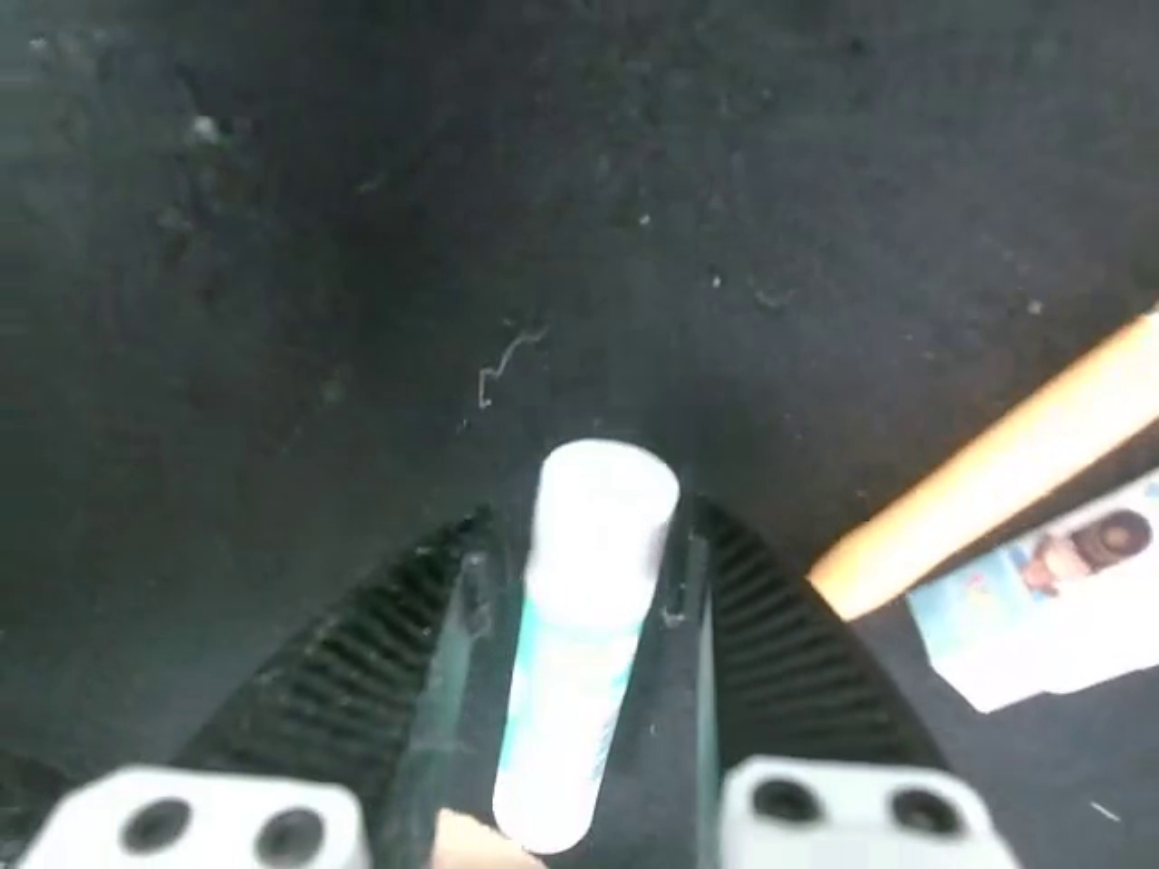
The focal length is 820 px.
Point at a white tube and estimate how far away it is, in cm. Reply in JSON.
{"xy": [589, 616], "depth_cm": 12.1}
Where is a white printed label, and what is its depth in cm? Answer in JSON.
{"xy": [1051, 580], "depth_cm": 12.2}
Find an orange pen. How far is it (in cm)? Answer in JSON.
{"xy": [996, 480], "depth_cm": 11.9}
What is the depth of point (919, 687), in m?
0.15
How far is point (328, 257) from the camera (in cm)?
11.2
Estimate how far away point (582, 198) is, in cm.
10.6
